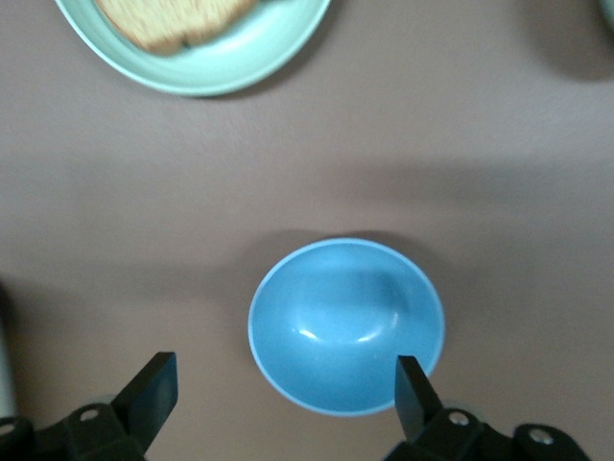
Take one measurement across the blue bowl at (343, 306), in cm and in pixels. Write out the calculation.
Physical span ≈ 13.6 cm
Opposite edges: (275, 386), (415, 264)
Span in pixels = √((415 − 275)² + (386 − 264)²) = 186 px
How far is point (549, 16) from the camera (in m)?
0.254
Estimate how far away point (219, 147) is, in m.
0.286
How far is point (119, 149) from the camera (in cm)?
28.9
